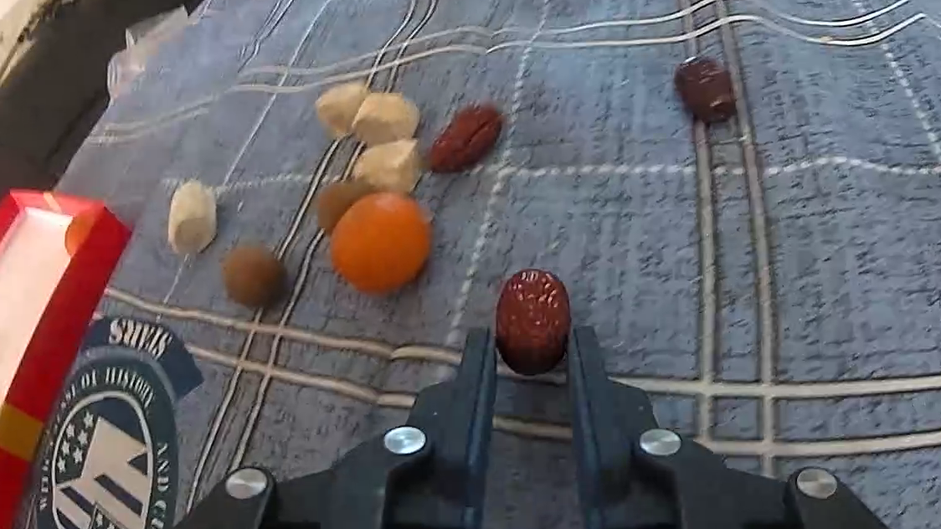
Can you estimate how wide the wrinkled red date at <533, 322> actually is?
Answer:
0.7 inches.
Is the wrinkled red date at <533, 322> farther from the camera than the brown round fruit at <253, 276>, or is it the other way around?
Answer:
The brown round fruit.
Check the length of the wrinkled red date at <533, 322>.
Answer:
1.0 inches.
Now find how far the blue plaid tablecloth at <826, 251> is from the brown round fruit at <253, 276>.
Answer:
7.1 inches.
